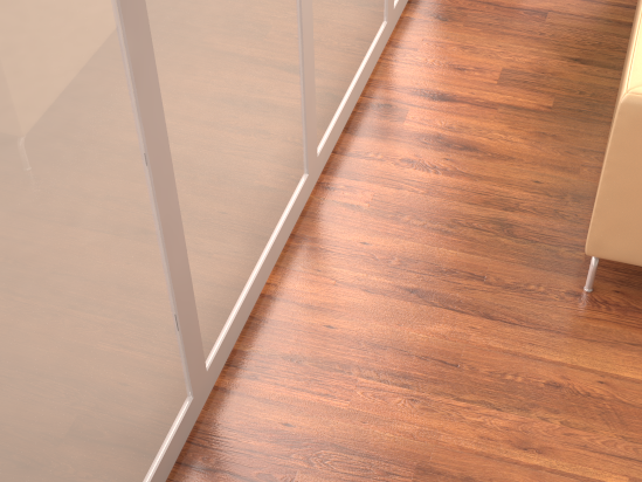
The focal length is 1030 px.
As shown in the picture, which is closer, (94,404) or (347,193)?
(94,404)

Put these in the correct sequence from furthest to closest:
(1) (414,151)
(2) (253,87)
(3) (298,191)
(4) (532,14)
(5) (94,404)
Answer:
(4) (532,14), (1) (414,151), (3) (298,191), (2) (253,87), (5) (94,404)

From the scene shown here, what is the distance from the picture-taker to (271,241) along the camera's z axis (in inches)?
134

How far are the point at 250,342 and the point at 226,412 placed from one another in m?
0.28

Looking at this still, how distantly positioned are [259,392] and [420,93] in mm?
1615

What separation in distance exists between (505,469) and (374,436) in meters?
0.39

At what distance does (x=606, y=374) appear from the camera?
3.12 meters

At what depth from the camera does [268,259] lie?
338cm

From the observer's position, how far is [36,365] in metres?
2.05

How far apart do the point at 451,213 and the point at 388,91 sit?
2.47ft

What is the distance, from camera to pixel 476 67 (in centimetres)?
431

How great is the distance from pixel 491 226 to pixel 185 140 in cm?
143

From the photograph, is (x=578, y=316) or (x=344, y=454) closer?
(x=344, y=454)

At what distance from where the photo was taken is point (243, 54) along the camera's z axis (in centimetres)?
281

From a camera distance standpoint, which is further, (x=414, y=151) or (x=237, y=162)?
(x=414, y=151)

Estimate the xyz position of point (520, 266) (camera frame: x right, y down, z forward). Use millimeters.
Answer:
(679, 85, 3468)

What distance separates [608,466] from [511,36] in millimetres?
2197

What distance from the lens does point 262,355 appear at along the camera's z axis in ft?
10.5

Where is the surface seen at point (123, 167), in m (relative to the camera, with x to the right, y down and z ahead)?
(-0.42, -0.15, 2.25)

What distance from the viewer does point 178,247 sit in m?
2.62

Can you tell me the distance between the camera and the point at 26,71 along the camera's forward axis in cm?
182

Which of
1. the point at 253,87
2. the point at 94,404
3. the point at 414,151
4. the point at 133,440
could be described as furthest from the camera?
the point at 414,151

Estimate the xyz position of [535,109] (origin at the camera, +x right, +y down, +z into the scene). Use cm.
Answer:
(85, -52, 409)
